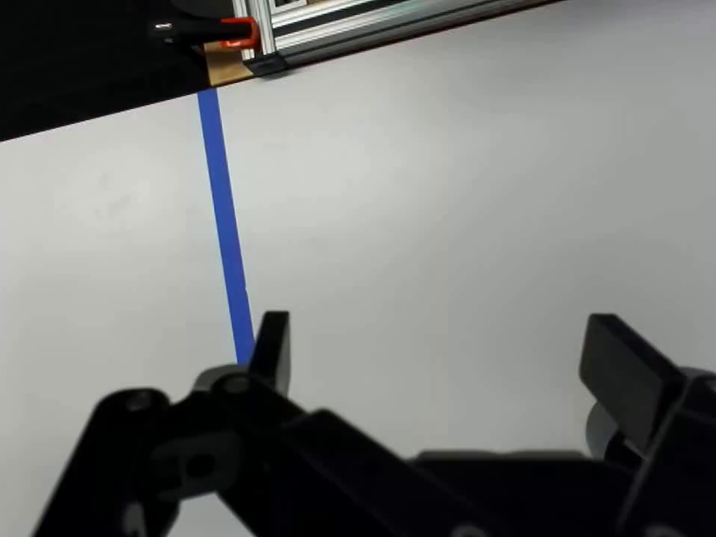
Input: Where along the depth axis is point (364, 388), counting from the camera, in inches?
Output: around 22.0 in
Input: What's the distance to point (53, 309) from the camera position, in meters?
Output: around 0.609 m
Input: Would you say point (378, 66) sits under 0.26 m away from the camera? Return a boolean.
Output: false
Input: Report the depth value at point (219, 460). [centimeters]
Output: around 11.4 cm
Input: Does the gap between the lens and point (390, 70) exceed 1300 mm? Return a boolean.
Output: false
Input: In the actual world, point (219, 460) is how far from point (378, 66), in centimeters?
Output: around 48.9 cm
